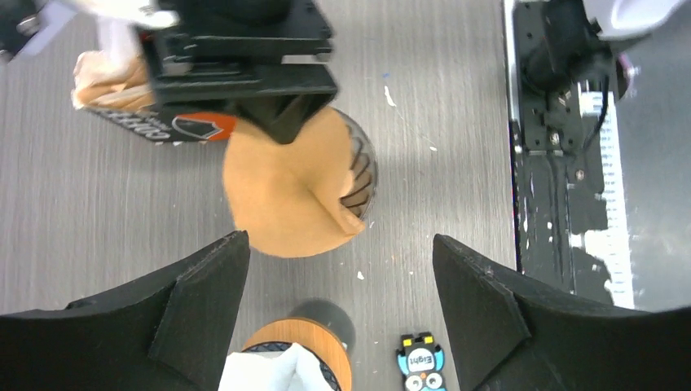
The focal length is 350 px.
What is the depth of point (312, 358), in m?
0.22
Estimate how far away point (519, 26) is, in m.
0.45
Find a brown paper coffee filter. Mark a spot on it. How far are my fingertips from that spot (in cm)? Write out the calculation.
Where the fingertips would meet: pixel (339, 239), depth ≈ 14.9 cm
Brown paper coffee filter: pixel (286, 181), depth ≈ 27.1 cm
Ahead = object depth - fingertip depth = 27.1 - 14.9 = 12.2 cm
Right of the fingertips ≈ -4.3 cm
Down from the fingertips ≈ -3.0 cm
Straight-line distance = sqrt(ahead^2 + right^2 + down^2) = sqrt(12.2^2 + (-4.3)^2 + (-3.0)^2) = 13.3 cm
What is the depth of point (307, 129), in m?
0.26
